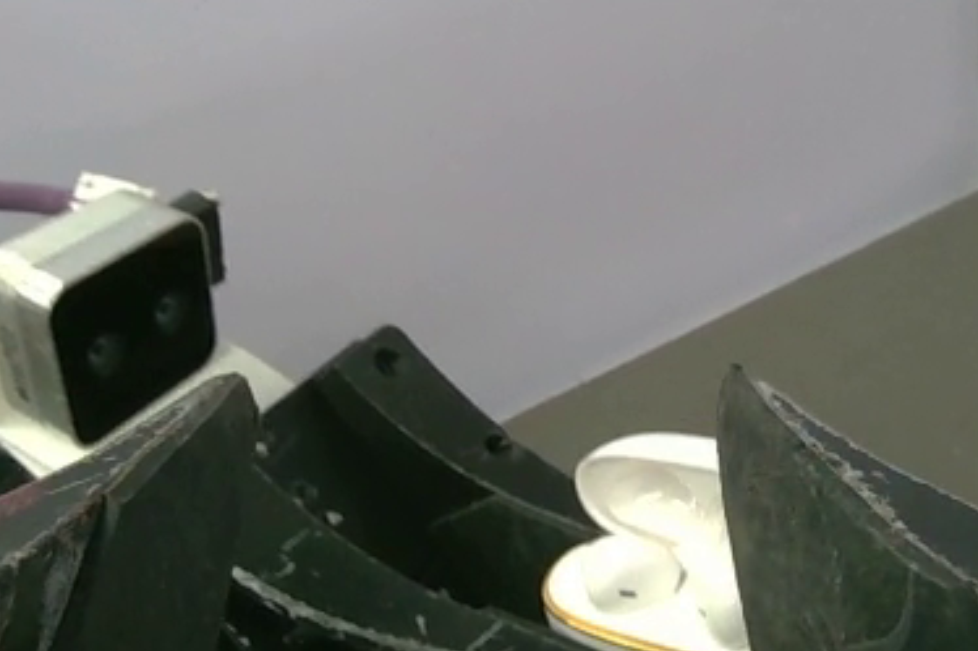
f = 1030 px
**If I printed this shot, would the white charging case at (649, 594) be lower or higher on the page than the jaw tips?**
The white charging case at (649, 594) is lower in the shot.

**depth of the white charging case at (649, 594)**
The white charging case sits about 7.1 inches away.

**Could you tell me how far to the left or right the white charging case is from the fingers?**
1.1 inches to the right, approximately.

